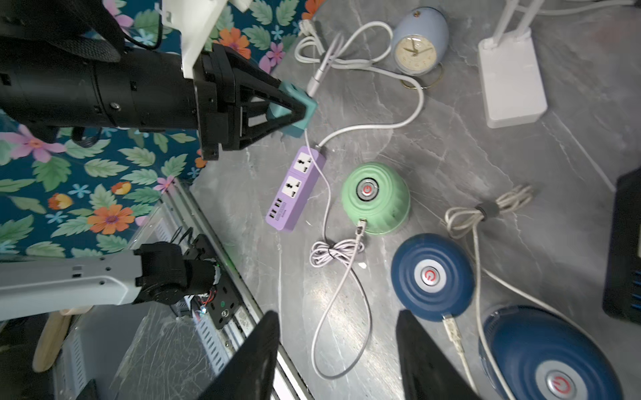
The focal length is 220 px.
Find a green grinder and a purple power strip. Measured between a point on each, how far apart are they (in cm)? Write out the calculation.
Green grinder: pixel (375, 195), depth ≈ 27.4 cm
Purple power strip: pixel (288, 204), depth ≈ 42.6 cm
Gap across the image ≈ 13.6 cm
Depth gap = 42.6 - 27.4 = 15.2 cm
Total distance = √(gap across the image² + depth gap²) = √(13.6² + 15.2²) = 20.4 cm
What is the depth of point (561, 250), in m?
0.28
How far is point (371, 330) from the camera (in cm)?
33.7
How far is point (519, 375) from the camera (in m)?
0.18
